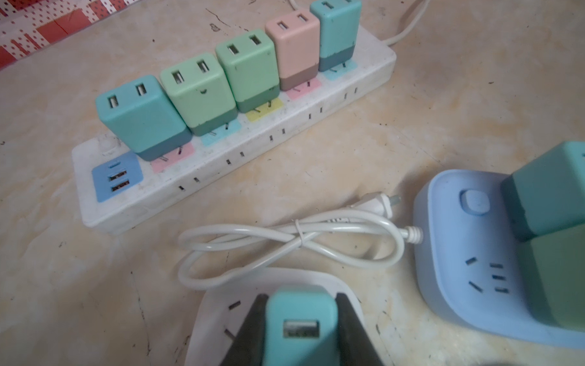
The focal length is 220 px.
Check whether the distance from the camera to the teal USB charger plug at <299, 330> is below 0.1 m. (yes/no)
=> Yes
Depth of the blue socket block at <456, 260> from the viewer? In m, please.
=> 0.130 m
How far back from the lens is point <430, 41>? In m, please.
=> 0.264 m
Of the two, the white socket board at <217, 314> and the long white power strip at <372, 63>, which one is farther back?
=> The long white power strip
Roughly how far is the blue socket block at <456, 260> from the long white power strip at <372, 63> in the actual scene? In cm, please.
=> 17.4 cm
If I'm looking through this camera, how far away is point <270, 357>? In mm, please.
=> 74 mm
